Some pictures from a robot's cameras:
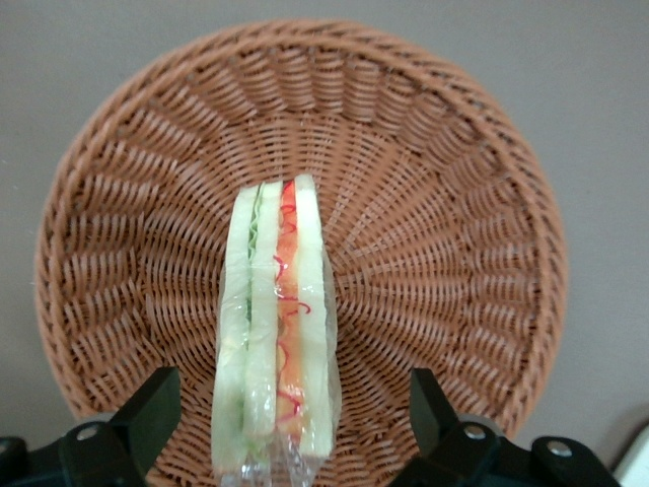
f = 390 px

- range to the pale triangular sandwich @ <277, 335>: 16.7 cm
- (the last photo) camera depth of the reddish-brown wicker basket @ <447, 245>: 25.4 cm
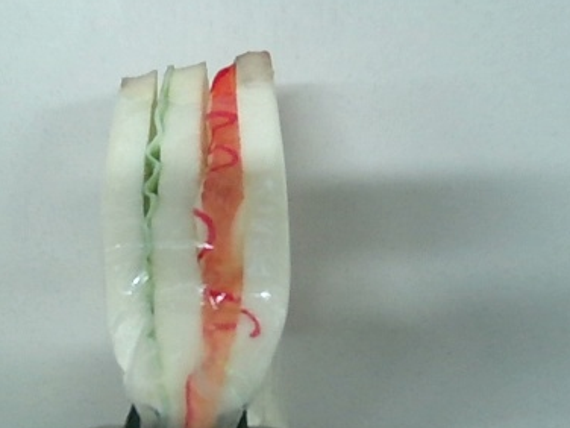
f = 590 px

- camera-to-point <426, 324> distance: 25.3 cm
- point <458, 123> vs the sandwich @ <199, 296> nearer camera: the sandwich @ <199, 296>
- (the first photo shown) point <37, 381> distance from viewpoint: 27.6 cm
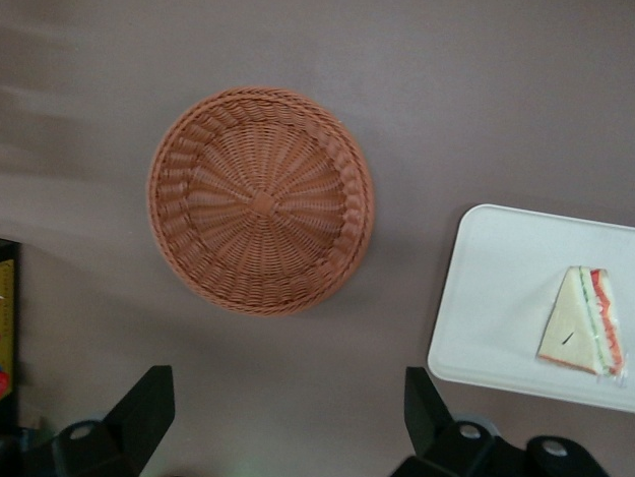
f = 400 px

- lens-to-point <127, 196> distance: 57.0 cm
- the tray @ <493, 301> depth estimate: 55.5 cm
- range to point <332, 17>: 49.9 cm
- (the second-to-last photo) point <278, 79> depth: 22.9 cm
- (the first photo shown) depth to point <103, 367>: 23.5 cm
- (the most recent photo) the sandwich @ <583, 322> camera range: 53.3 cm
